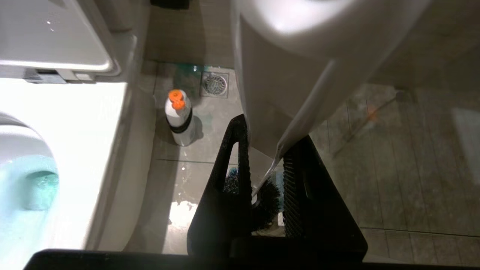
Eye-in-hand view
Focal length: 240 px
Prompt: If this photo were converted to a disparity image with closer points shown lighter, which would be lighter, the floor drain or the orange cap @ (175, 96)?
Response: The orange cap

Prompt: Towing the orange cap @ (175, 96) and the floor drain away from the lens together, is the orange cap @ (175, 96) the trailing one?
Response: Yes

